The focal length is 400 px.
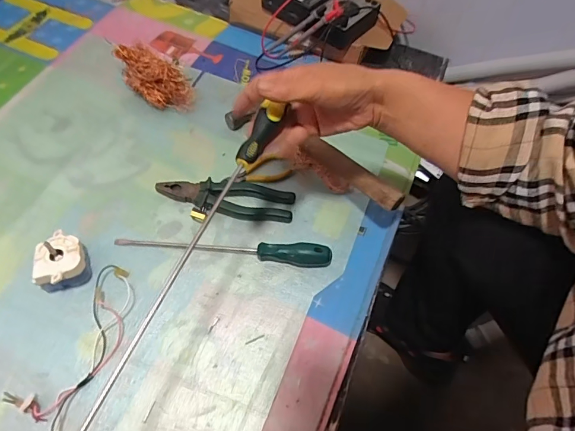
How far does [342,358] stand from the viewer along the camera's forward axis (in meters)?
0.48

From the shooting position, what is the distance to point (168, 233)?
0.54 meters

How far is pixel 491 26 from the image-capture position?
79.1 centimetres

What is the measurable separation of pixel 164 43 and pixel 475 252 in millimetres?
606

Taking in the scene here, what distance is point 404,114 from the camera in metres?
0.38

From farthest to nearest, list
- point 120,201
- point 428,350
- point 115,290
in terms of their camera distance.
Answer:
point 428,350 > point 120,201 > point 115,290

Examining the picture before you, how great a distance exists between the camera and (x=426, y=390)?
74.6cm

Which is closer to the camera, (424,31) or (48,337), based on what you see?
(48,337)

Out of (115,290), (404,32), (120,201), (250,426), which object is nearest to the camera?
(250,426)

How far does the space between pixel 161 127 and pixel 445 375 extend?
662 mm

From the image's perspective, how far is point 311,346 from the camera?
1.592 feet

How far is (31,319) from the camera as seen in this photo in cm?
47.3

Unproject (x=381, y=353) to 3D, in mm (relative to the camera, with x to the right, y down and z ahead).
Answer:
(177, 262, 778)

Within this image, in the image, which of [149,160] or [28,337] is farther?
[149,160]

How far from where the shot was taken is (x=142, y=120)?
614 mm

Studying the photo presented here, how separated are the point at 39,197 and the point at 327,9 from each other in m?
0.53

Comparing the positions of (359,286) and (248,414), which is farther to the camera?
(359,286)

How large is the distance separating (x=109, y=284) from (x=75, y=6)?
1.896ft

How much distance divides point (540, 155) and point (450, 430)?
50.3cm

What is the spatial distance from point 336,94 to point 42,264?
0.40 m

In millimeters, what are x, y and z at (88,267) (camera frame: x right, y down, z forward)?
(-263, 69, 506)

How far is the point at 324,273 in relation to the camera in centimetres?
52.6

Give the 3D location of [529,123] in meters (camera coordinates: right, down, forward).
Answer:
(0.204, -0.079, 0.354)
